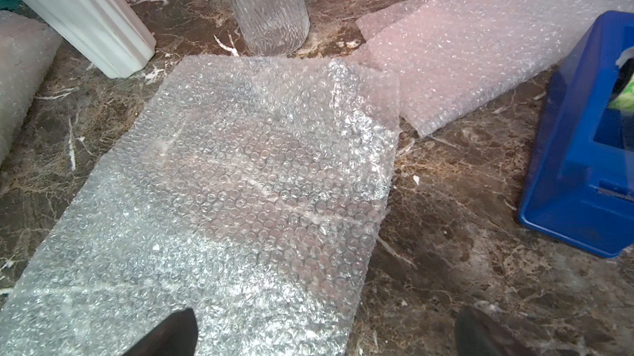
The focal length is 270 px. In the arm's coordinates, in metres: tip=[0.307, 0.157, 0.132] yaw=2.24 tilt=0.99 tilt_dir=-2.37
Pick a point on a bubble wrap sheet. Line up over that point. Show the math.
Bubble wrap sheet: at (233, 197)
Where the gripper would land: (345, 331)
Offset right in the picture: about -0.103 m
Offset up in the picture: about 0.102 m
Picture right, in the arm's axes = (cos(yaw), sin(yaw)) = (cos(2.24), sin(2.24)) = (-0.620, 0.784)
Picture up, in the arm's axes = (-sin(yaw), cos(yaw)) = (-0.784, -0.620)
Move = offset right * picture right + offset up * picture up = -0.103 * (-0.620, 0.784) + 0.102 * (-0.784, -0.620) = (-0.016, -0.144) m
Target = tip + move = (0.307, 0.157) + (-0.016, -0.144) = (0.291, 0.013) m
Length of the move = sqrt((-0.016)^2 + (-0.144)^2) = 0.145 m
Already lined up (within 0.02 m)? 0.145 >= 0.02, so no
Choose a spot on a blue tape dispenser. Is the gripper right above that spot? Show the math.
Blue tape dispenser: at (611, 144)
Where the gripper would land: (345, 331)
Offset right in the picture: about 0.188 m
Offset up in the picture: about 0.105 m
Picture right, in the arm's axes = (cos(yaw), sin(yaw)) = (cos(2.24), sin(2.24)) = (-0.620, 0.784)
Picture up, in the arm's axes = (-sin(yaw), cos(yaw)) = (-0.784, -0.620)
Move = offset right * picture right + offset up * picture up = 0.188 * (-0.620, 0.784) + 0.105 * (-0.784, -0.620) = (-0.199, 0.082) m
Target = tip + move = (0.307, 0.157) + (-0.199, 0.082) = (0.108, 0.239) m
Length of the move = sqrt((-0.199)^2 + 0.082^2) = 0.215 m
Lined up (within 0.02 m)? 0.215 >= 0.02, so no
